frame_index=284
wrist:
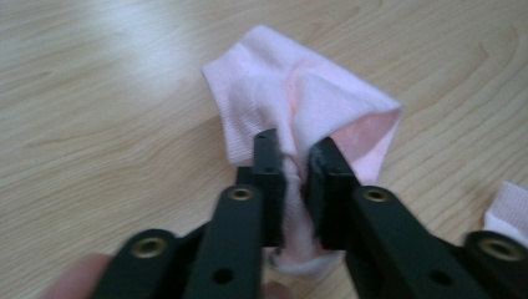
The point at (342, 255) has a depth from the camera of 11.8 cm.
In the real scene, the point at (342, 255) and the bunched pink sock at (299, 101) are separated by 7.0 cm, point to point.
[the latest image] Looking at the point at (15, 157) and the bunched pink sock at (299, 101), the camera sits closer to the bunched pink sock at (299, 101).
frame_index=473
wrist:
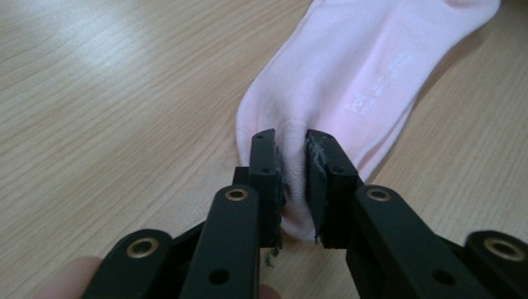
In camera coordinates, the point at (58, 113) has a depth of 12.5 cm.
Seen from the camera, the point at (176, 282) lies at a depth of 6.1 cm.
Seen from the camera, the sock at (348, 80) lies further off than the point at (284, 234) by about 3.3 cm.
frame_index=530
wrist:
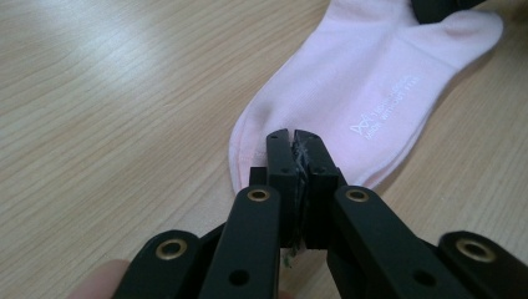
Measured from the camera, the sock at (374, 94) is 12.8 cm away.
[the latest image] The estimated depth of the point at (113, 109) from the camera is 13.4 cm.
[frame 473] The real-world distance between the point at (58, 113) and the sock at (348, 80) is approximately 13.6 cm.
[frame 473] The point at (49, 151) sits 11.6 cm from the camera.
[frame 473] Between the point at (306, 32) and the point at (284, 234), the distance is 10.7 cm.
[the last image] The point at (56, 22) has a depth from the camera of 16.7 cm.
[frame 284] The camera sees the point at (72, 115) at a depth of 16.6 cm.
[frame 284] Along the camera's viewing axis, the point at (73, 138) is 15.7 cm out.
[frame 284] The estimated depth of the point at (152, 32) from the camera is 21.4 cm.
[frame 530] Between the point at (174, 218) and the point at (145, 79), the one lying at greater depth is the point at (145, 79).
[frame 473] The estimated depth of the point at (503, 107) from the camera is 14.1 cm.
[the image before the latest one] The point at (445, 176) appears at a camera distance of 12.0 cm.
